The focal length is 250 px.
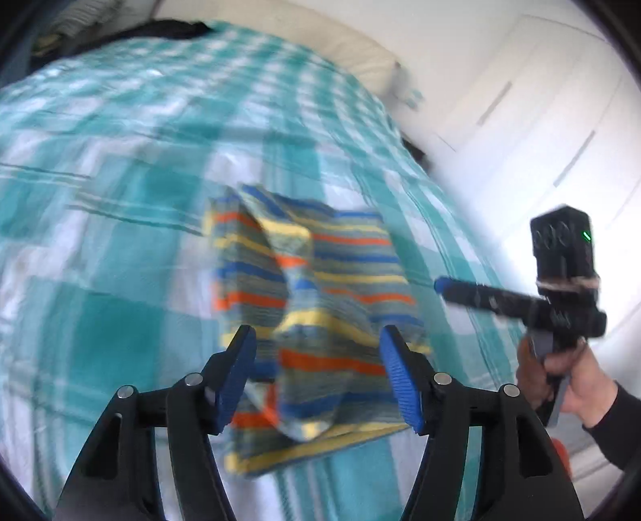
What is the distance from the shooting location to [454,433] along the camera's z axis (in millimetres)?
47

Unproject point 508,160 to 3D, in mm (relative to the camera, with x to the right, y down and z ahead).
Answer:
(1134, -613, 1101)

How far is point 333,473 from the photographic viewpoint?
5.24 inches

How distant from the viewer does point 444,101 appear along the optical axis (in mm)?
1531

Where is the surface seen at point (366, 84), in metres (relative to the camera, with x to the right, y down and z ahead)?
(0.296, -1.122, 1.289)

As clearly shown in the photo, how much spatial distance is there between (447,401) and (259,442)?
12.0cm

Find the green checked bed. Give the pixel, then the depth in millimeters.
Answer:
[119,191], 187 millimeters

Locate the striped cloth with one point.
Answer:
(317,312)

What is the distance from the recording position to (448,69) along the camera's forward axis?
1.306m

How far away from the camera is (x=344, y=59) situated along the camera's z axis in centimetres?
115.1

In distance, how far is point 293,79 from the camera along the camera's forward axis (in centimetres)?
92.7

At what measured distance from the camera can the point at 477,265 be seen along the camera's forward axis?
50.5cm

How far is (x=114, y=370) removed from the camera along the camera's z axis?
0.109 meters

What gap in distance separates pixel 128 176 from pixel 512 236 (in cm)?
149.2

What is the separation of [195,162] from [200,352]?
238mm

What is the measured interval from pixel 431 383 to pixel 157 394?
0.092 m

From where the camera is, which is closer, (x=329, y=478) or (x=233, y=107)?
(x=329, y=478)

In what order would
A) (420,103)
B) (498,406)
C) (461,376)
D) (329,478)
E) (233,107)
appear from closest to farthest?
(498,406)
(329,478)
(461,376)
(233,107)
(420,103)
